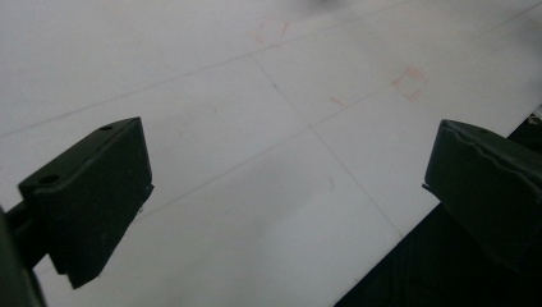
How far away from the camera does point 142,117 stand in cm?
19.8

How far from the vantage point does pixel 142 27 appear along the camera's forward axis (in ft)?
0.796

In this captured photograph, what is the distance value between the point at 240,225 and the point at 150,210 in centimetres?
5.6

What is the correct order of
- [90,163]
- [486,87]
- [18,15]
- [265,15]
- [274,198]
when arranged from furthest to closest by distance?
[486,87] → [265,15] → [18,15] → [274,198] → [90,163]

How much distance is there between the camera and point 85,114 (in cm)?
18.9

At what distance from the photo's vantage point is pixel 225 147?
201mm

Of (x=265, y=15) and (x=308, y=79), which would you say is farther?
(x=265, y=15)

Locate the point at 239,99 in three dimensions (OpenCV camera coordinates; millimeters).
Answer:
(-25, -44, 226)

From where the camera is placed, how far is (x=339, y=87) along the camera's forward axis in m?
0.258

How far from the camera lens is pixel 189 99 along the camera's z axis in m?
0.216

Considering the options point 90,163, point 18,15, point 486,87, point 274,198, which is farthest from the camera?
point 486,87

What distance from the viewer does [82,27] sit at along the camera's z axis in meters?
0.228

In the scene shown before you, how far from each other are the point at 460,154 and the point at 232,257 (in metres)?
0.132

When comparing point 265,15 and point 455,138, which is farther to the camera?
point 265,15

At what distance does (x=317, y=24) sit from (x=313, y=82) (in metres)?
0.088

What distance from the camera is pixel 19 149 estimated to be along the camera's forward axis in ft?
0.552

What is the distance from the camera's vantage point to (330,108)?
243 mm

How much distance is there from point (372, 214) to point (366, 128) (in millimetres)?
78

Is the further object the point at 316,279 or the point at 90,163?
the point at 316,279

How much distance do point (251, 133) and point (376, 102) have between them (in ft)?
0.420

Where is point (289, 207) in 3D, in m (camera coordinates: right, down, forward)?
(0.013, 0.037, 0.188)

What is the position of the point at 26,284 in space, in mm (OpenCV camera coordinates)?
(-37, 20, 41)

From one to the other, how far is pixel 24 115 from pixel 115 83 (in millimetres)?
59
